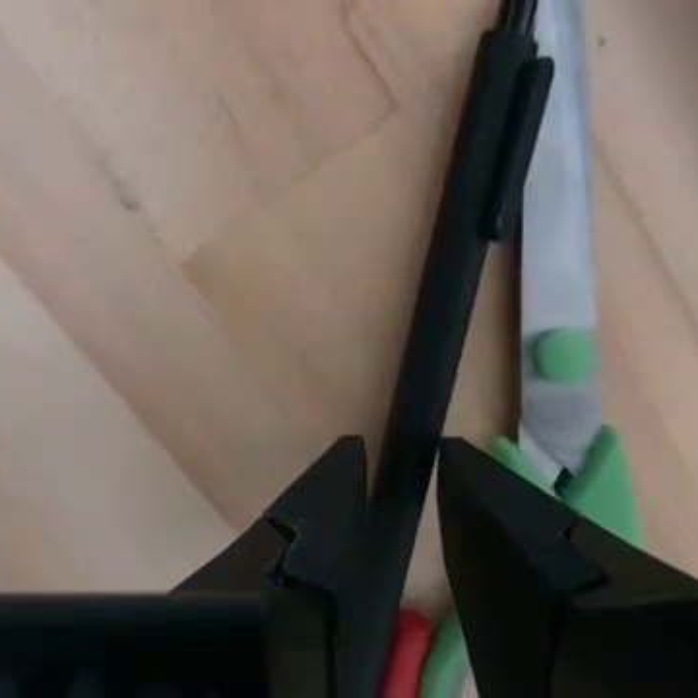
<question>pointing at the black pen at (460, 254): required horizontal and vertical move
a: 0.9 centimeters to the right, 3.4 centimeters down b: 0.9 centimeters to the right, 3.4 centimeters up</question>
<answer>b</answer>
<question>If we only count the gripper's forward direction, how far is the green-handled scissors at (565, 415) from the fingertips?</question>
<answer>0.9 centimeters</answer>
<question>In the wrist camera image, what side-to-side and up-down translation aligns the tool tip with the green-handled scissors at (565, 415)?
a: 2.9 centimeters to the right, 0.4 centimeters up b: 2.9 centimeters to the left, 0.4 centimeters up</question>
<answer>a</answer>
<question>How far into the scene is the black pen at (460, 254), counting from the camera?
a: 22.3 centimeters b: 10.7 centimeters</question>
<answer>b</answer>
